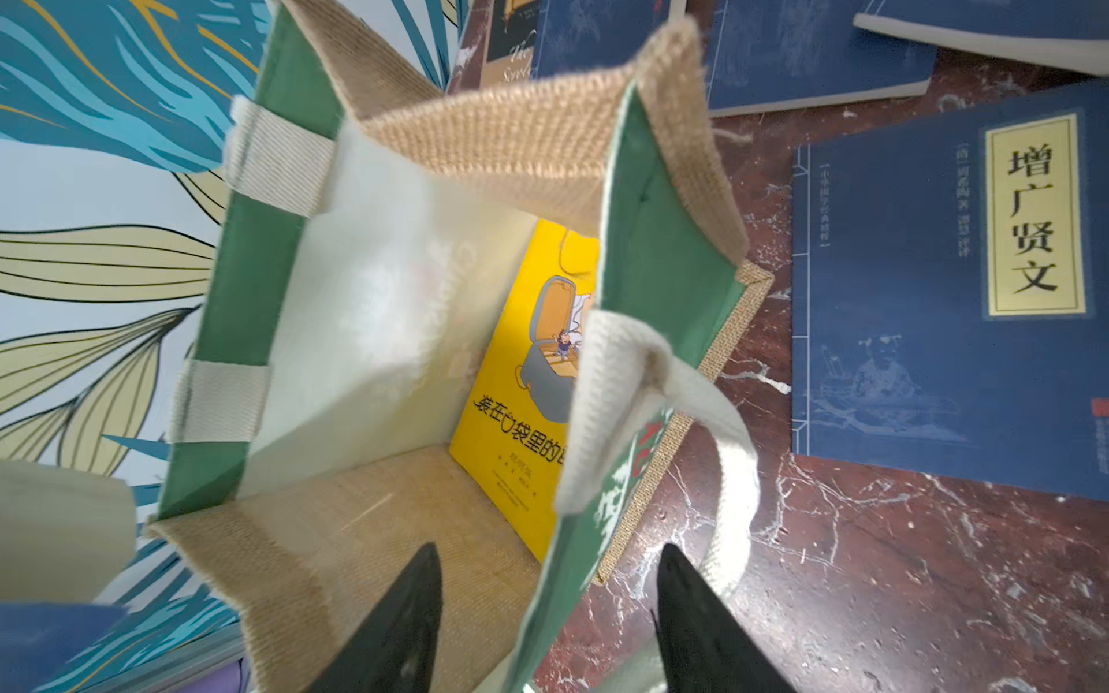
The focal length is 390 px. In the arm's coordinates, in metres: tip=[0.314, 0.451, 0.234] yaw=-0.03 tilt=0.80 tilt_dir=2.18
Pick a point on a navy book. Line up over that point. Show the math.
Navy book: at (953, 210)
Spot straight below the gripper: (546, 563)
Gap right in the picture ≈ 0.137 m
Gap up in the picture ≈ 0.134 m
Picture right, in the arm's axes = (cos(yaw), sin(yaw)) = (cos(-0.03), sin(-0.03)) = (1.000, -0.030)
Picture up, in the arm's axes = (-sin(yaw), cos(yaw)) = (0.030, 1.000)
Move = gap right × picture right + gap up × picture up = 0.137 × (1.000, -0.030) + 0.134 × (0.030, 1.000) = (0.141, 0.130) m
Goal = tip + move = (0.314, 0.451) + (0.141, 0.130) = (0.455, 0.581) m
Length of the move = √(0.141² + 0.130²) = 0.192 m
Lined up already (within 0.02 m)? 0.192 ≥ 0.02, so no
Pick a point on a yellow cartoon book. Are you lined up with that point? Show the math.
Yellow cartoon book: at (510, 436)
Spot straight below the gripper: (546, 563)
Gap right in the picture ≈ -0.140 m
Gap up in the picture ≈ 0.011 m
Picture right, in the arm's axes = (cos(yaw), sin(yaw)) = (cos(-0.03), sin(-0.03)) = (1.000, -0.030)
Picture up, in the arm's axes = (-sin(yaw), cos(yaw)) = (0.030, 1.000)
Move = gap right × picture right + gap up × picture up = -0.140 × (1.000, -0.030) + 0.011 × (0.030, 1.000) = (-0.140, 0.015) m
Goal = tip + move = (0.314, 0.451) + (-0.140, 0.015) = (0.174, 0.466) m
Length of the move = √((-0.140)² + 0.015²) = 0.141 m
Lined up (within 0.02 m)? 0.141 ≥ 0.02, so no
